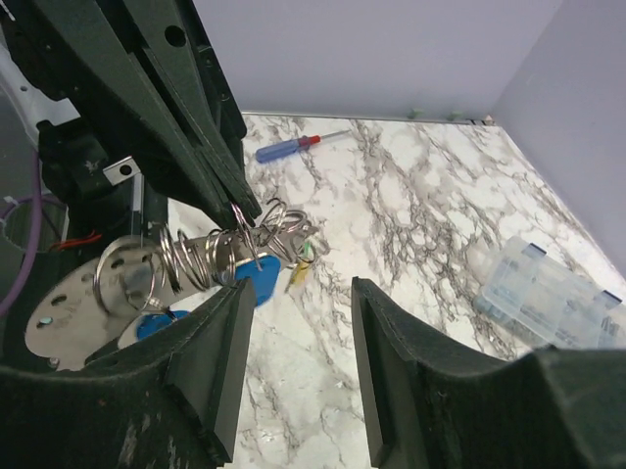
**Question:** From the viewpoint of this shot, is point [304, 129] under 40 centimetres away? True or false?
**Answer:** False.

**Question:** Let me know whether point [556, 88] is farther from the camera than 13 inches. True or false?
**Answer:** True.

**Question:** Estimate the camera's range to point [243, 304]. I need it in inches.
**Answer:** 5.2 inches.

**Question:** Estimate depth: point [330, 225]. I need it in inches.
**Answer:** 22.2 inches.

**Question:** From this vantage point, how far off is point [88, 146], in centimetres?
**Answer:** 37.6 centimetres.

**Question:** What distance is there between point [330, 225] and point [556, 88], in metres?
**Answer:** 0.553 metres.

